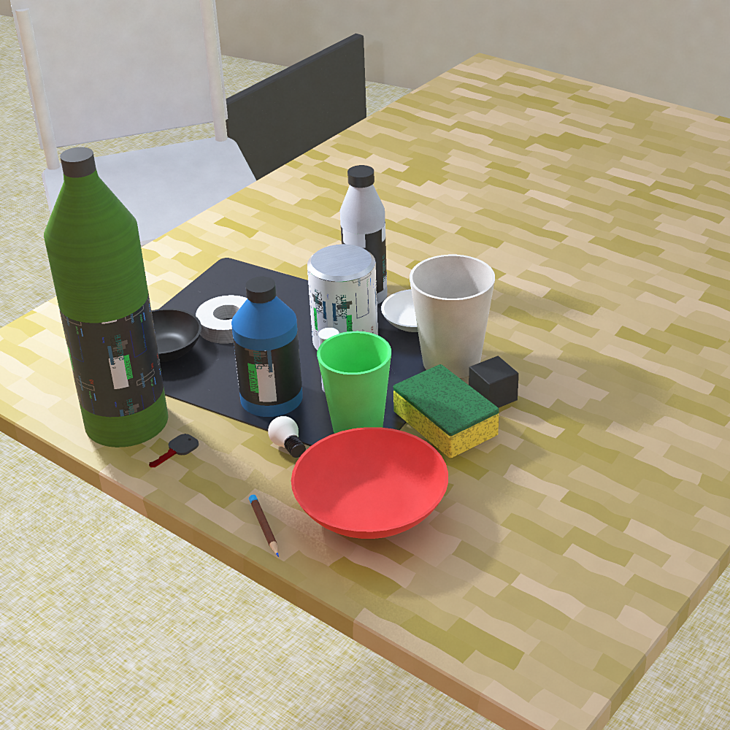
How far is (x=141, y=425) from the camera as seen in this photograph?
4.228 feet

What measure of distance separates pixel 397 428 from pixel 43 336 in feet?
1.476

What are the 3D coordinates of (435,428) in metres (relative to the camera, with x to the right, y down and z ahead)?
(0.070, 0.064, 1.260)

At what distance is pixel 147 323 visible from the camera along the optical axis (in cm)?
124.2

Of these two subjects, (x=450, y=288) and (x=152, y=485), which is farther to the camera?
(x=450, y=288)

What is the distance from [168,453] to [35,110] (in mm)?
1643

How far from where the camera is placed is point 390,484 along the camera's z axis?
123.0 cm

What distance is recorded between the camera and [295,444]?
1251 mm

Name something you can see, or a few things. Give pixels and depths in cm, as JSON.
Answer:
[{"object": "cup", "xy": [356, 389], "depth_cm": 123.3}, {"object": "sponge", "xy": [446, 410], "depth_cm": 126.6}]

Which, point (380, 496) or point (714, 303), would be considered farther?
point (714, 303)

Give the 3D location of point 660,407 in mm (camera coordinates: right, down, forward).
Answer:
(309, 45, 1318)

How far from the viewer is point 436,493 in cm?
118.7

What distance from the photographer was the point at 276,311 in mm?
1270

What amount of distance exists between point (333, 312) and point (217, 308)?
0.561 feet

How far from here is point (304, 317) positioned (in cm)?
147.3

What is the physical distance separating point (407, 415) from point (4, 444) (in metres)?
1.668

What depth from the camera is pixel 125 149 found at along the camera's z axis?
152.90 inches
